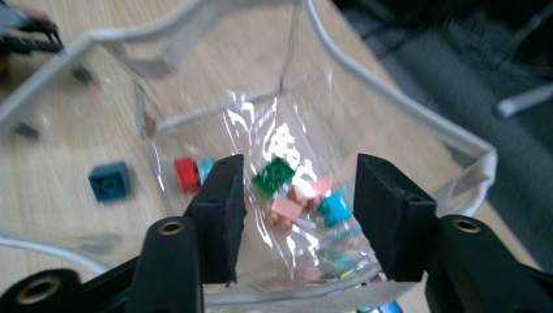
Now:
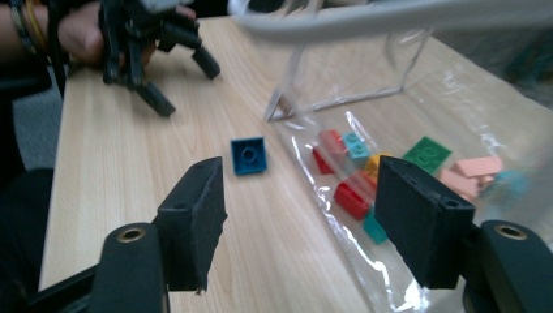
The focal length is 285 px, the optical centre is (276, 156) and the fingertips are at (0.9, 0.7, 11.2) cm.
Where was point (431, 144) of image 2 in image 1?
[280, 162]
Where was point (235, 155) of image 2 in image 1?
[95, 186]
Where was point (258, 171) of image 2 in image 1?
[122, 196]
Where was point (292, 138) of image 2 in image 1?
[158, 160]
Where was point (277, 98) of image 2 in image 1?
[140, 116]
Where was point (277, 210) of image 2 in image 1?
[137, 233]
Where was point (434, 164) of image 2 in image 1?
[276, 187]
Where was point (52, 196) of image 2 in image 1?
out of view
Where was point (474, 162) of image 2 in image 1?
[308, 184]
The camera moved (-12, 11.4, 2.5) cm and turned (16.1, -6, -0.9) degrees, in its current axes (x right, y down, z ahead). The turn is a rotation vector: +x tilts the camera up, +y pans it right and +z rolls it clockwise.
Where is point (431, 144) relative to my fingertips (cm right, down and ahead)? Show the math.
In image 1: (280, 162)
Lens distortion: small
Without the rotation = (280, 162) rotated by (-16.1, 6, 0.9) degrees = (310, 246)
Disparity in x = 310 - 431 = -121 px
Pixels from centre = 310 - 276 = 34 px
Depth = (focal length * move right - pixels from centre * move ahead) / disparity = (285 * (-12) - 34 * 2.5) / (-121) = (-3420 - 85) / (-121) = -3505 / (-121) = 29.0 cm
Right of the camera = (x - centre x) * depth / focal length = (431 - 276) * 29.0 / 285 = 15.8 cm
Down from the camera = (y - centre y) * depth / focal length = (144 - 156) * 29.0 / 285 = -1.2 cm
From the fingertips = (right, down, depth) - fingertips = (15.8, -1.2, 29.0) - (0.9, 0.7, 11.2) = (14.9, -1.9, 17.8) cm
Between the fingers? no
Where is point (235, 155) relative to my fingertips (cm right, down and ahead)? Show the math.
In image 1: (95, 186)
Lens distortion: small
Without the rotation = (95, 186) rotated by (-16.1, 6, 0.9) degrees = (123, 265)
Disparity in x = 123 - 235 = -112 px
Pixels from centre = 123 - 276 = -153 px
Depth = (focal length * move right - pixels from centre * move ahead) / disparity = (285 * (-12) - (-153) * 2.5) / (-112) = (-3420 - (-382.5)) / (-112) = -3037.5 / (-112) = 27.1 cm
Right of the camera = (x - centre x) * depth / focal length = (235 - 276) * 27.1 / 285 = -3.9 cm
Down from the camera = (y - centre y) * depth / focal length = (155 - 156) * 27.1 / 285 = -0.1 cm
From the fingertips = (right, down, depth) - fingertips = (-3.9, -0.1, 27.1) - (0.9, 0.7, 11.2) = (-4.8, -0.8, 15.9) cm
Between the fingers? no
